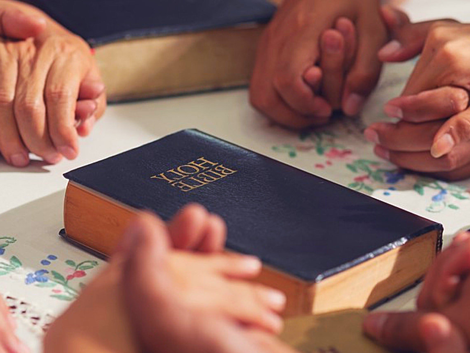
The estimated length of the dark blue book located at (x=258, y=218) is 20.0 cm.
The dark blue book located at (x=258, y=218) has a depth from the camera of 75.1 cm.
